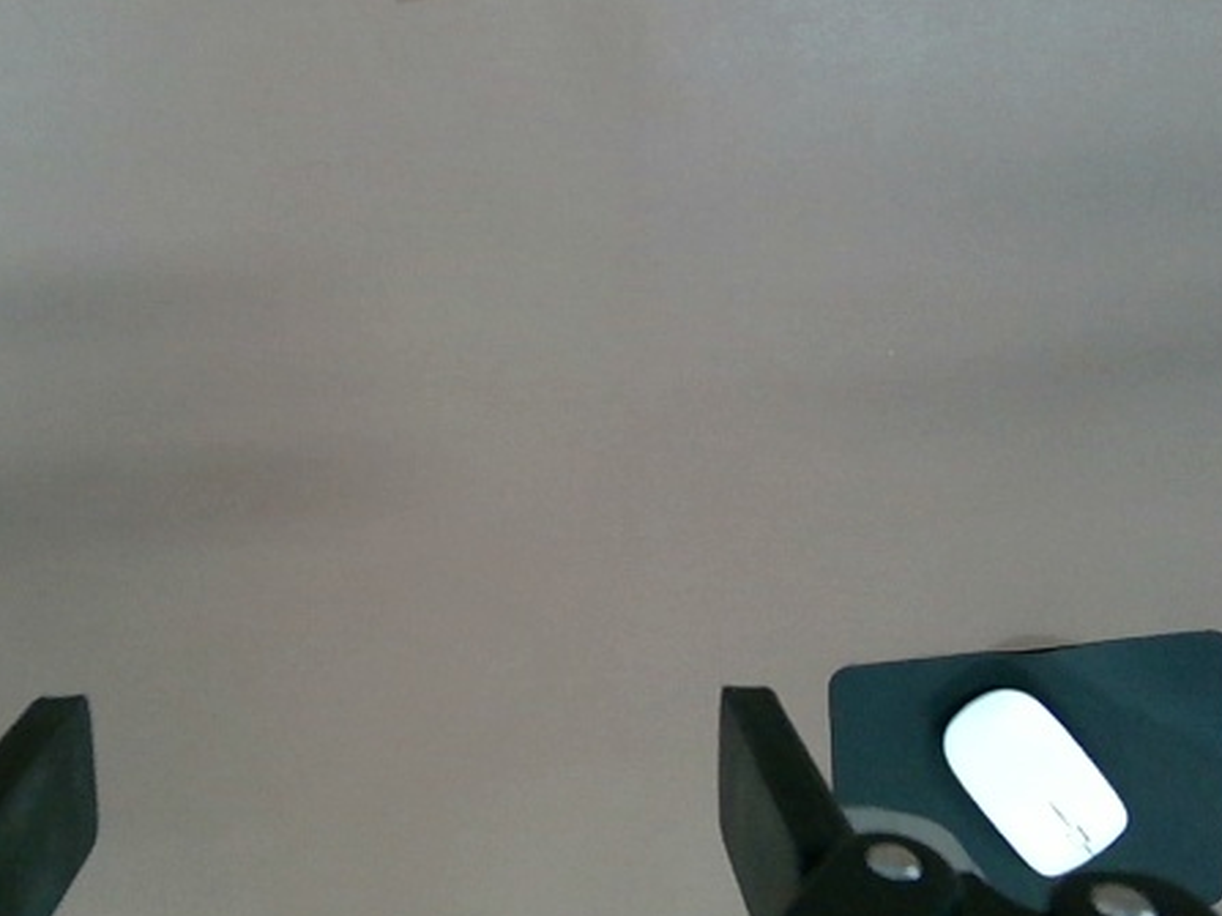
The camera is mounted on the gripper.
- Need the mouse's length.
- approximately 10.0 cm
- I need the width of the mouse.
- approximately 5.5 cm
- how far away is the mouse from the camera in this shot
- approximately 51.9 cm
